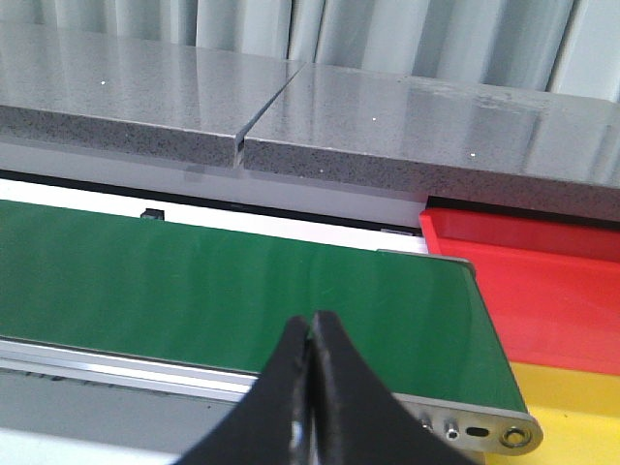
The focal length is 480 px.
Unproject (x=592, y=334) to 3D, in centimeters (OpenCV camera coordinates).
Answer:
(25.2, 10.0, 42.5)

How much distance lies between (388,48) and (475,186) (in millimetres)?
734

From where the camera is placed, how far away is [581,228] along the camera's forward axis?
0.536 meters

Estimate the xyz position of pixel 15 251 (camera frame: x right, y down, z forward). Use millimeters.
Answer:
(-199, 21, 330)

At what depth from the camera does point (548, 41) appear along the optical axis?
1046 millimetres

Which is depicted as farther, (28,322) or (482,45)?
(482,45)

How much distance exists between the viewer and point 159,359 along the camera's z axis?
0.841 feet

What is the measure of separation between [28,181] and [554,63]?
41.88 inches

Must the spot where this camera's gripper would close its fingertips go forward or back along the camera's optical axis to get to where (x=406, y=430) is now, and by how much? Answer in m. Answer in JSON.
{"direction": "back", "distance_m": 0.049}

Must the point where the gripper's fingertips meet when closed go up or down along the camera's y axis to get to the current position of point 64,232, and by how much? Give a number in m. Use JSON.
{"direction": "up", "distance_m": 0.024}

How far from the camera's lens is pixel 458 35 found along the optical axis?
3.672 feet

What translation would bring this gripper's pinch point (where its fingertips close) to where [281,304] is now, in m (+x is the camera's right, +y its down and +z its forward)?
(-0.019, 0.022, 0.192)

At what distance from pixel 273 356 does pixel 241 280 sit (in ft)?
0.786

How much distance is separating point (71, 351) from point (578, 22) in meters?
1.139

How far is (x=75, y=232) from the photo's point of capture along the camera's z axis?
1.184 ft

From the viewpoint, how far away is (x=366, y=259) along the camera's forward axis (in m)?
0.370

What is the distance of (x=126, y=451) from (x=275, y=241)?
173mm

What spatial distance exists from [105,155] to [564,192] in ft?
1.688

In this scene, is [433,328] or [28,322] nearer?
[28,322]

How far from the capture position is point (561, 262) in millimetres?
540

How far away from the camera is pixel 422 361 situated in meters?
0.275

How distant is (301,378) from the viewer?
0.276ft

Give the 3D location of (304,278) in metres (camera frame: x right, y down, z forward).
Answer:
(-0.002, 0.041, 0.338)

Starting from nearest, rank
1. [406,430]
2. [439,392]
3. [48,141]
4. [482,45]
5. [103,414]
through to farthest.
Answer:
[406,430] < [439,392] < [103,414] < [48,141] < [482,45]

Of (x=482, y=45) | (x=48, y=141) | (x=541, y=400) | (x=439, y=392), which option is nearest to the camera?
(x=439, y=392)

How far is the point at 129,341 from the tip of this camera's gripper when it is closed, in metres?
0.183

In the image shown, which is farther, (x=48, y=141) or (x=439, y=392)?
(x=48, y=141)
